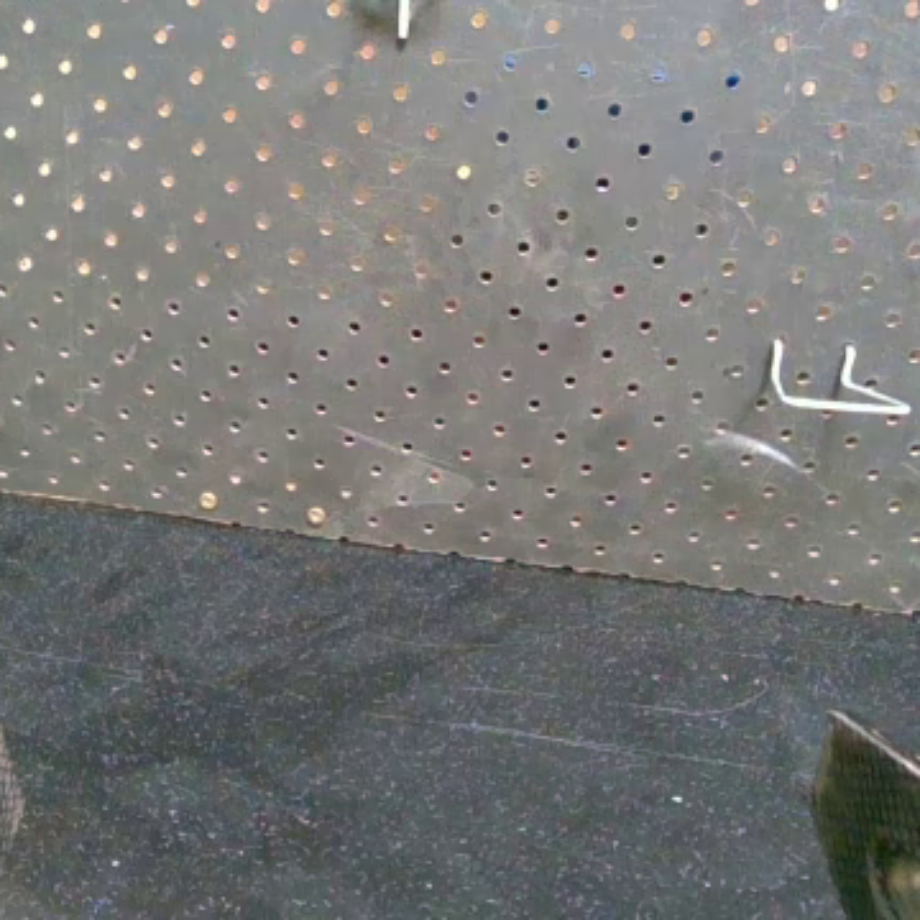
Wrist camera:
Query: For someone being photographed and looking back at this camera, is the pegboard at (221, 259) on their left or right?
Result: right
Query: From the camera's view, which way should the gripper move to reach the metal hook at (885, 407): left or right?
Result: right
